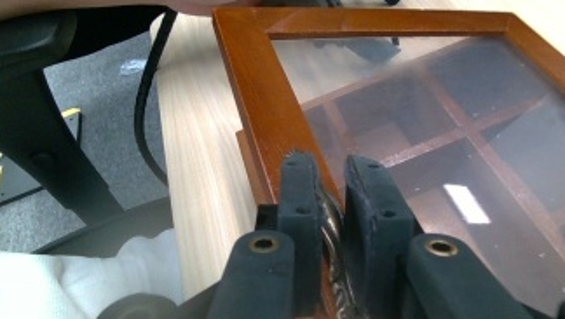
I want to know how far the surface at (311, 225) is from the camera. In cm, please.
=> 7.8 centimeters.
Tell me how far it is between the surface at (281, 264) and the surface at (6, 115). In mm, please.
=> 403 millimeters.
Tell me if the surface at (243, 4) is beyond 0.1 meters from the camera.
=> Yes.
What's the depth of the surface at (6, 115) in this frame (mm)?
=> 367 millimeters.
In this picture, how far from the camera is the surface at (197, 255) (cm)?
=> 27.4 centimeters.
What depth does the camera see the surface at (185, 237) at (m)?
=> 0.285 meters.
